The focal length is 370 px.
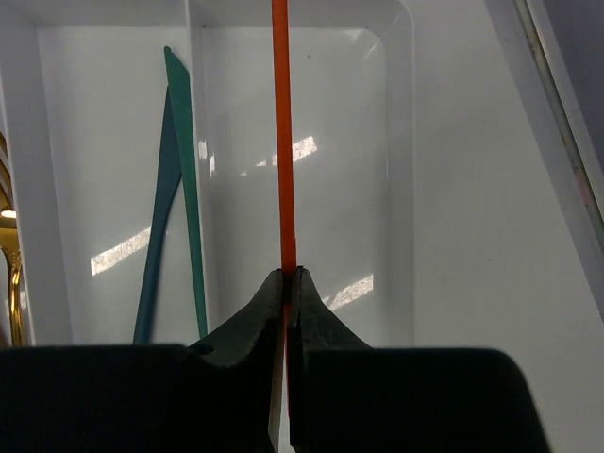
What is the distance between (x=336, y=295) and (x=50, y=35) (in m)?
0.203

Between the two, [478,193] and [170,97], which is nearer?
[170,97]

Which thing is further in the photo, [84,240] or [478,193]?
[478,193]

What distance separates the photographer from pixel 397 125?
21.2 cm

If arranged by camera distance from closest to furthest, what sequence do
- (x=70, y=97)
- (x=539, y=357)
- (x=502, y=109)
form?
1. (x=70, y=97)
2. (x=502, y=109)
3. (x=539, y=357)

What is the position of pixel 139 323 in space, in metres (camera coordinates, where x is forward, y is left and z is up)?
(0.204, 0.091, -0.052)

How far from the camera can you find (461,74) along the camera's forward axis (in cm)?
21.5

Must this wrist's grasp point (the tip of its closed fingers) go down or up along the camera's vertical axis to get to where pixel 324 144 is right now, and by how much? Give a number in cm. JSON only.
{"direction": "up", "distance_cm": 6.6}

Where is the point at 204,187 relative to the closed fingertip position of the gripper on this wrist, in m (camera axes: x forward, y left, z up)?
(0.052, 0.048, 0.042)

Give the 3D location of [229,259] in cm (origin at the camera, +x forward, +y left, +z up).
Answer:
(20.9, 4.1, -1.7)

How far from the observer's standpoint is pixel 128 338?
0.206m

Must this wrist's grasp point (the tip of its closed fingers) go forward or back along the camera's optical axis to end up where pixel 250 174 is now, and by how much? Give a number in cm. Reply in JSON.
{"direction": "forward", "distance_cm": 5.6}

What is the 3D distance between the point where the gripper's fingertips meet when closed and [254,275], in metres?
0.067

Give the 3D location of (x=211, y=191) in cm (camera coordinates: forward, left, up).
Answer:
(20.4, 5.0, 2.1)

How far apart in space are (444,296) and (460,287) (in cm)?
1.2

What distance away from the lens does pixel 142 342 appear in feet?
0.672

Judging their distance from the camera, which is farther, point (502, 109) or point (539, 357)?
point (539, 357)

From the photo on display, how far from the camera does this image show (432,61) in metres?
0.212

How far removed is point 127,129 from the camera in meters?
0.196

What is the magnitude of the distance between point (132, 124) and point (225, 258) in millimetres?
86

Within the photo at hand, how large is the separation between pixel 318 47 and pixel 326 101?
0.029m

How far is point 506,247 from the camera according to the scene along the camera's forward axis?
230 millimetres

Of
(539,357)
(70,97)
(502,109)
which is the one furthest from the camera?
(539,357)

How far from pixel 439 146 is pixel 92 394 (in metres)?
0.220

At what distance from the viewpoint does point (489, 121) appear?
8.67 inches

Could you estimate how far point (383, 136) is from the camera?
0.212 meters

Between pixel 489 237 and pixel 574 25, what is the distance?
0.448 feet
